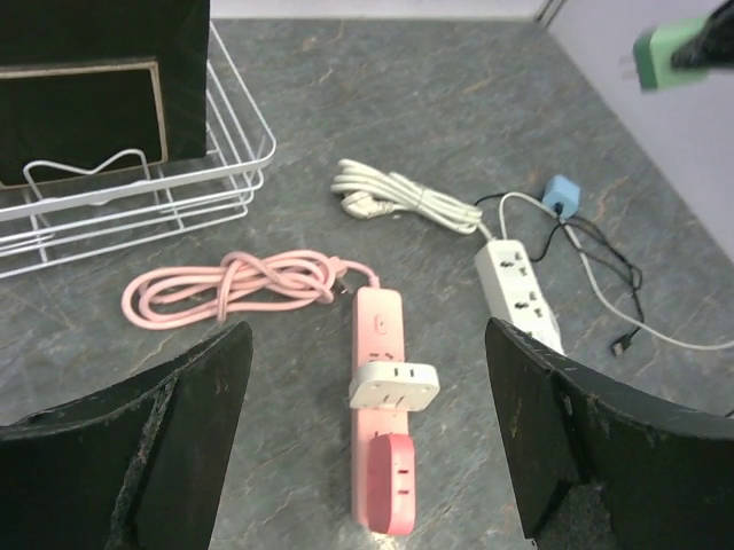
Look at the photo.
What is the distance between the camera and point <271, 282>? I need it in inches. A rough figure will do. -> 15 in.
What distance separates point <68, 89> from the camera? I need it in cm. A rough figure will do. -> 28 cm.
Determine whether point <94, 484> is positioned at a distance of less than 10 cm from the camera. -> Yes.
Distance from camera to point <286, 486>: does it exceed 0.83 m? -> No.
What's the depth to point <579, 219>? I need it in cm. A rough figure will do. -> 61 cm.
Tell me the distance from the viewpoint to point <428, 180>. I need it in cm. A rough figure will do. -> 56 cm.
